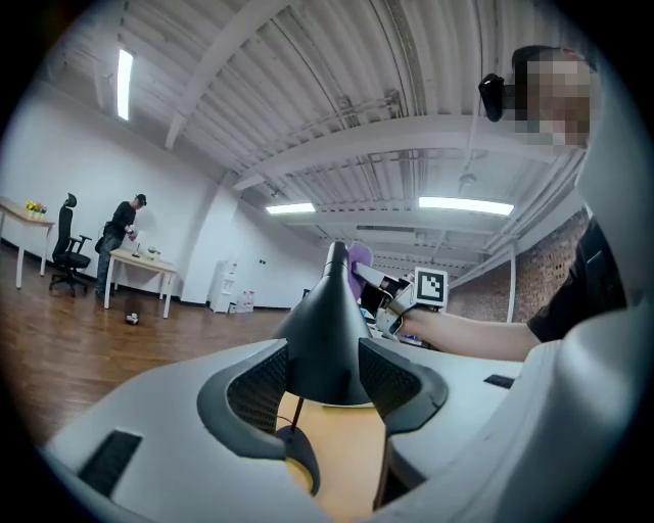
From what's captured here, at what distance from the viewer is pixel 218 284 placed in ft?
9.148

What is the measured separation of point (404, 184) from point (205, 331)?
12.365 ft

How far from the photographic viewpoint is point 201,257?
2.497m

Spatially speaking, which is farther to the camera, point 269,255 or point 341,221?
point 269,255

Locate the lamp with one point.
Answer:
[325,336]

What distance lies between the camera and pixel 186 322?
5.806 feet

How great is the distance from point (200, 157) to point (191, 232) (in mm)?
1480

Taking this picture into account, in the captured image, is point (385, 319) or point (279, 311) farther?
point (279, 311)

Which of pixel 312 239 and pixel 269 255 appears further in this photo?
pixel 312 239

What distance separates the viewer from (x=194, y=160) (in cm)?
209.6

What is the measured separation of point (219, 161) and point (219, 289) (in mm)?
2607

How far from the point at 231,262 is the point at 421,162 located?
3.683 metres

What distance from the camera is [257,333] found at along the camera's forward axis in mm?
2440

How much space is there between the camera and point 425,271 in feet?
0.849

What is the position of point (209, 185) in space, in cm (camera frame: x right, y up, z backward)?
(-231.9, 150.8, -249.9)

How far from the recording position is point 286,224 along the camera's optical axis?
13.558ft

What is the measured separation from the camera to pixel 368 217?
10.285ft

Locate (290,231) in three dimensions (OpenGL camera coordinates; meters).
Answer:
(-1.045, 0.871, -4.544)
